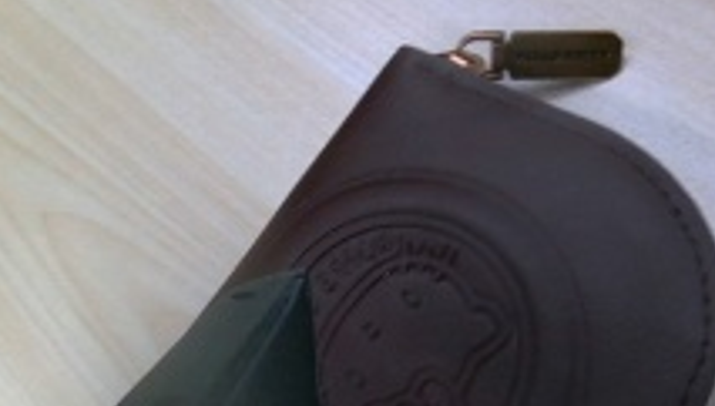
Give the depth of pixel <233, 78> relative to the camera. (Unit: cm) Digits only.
18.7
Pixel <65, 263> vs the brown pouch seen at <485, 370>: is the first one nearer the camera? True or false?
false
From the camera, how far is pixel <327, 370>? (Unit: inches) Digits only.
5.0
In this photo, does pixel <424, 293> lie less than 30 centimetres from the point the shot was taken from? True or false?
true
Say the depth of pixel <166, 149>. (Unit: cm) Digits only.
18.9
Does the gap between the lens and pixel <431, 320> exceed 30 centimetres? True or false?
false
